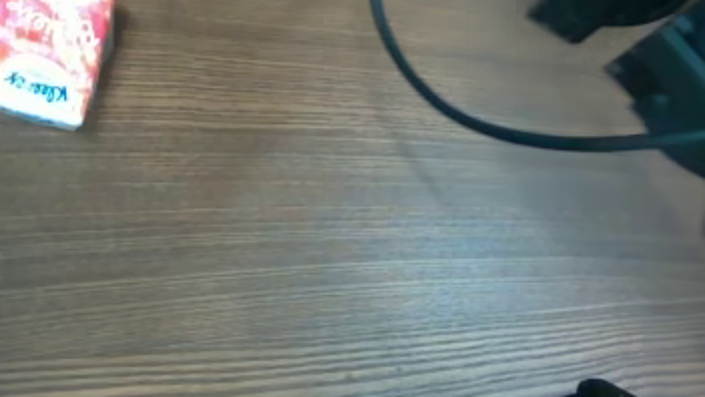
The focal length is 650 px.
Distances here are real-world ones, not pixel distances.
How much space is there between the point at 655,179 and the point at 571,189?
9.1 cm

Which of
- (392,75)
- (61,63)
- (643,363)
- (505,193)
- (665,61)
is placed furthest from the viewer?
(643,363)

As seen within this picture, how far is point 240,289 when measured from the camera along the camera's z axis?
0.352 metres

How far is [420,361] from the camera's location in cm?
40.8

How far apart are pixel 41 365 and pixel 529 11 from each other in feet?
1.305

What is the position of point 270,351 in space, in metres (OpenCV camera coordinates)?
(-0.046, 0.084, 0.358)

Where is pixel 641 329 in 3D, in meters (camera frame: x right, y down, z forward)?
(0.208, 0.096, 0.511)

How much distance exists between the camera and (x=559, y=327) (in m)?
0.470

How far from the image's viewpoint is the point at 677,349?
0.529m

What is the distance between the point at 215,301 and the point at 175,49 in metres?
0.140

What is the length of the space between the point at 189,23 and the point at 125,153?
0.083 m

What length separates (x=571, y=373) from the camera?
0.471 metres

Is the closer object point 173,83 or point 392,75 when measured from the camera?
point 173,83

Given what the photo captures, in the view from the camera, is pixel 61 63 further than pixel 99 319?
No

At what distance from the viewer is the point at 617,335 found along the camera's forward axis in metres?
0.498

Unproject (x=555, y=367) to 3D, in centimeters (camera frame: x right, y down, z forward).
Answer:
(13.4, 11.4, 46.4)

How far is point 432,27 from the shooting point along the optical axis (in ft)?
1.444

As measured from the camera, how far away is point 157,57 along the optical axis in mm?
341

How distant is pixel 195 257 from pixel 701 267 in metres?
0.415

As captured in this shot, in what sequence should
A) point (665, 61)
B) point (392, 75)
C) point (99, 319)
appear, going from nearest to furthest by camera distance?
point (665, 61) → point (99, 319) → point (392, 75)

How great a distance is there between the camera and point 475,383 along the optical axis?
42.7 centimetres

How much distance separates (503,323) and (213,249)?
204 mm

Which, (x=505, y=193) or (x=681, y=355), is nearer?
(x=505, y=193)
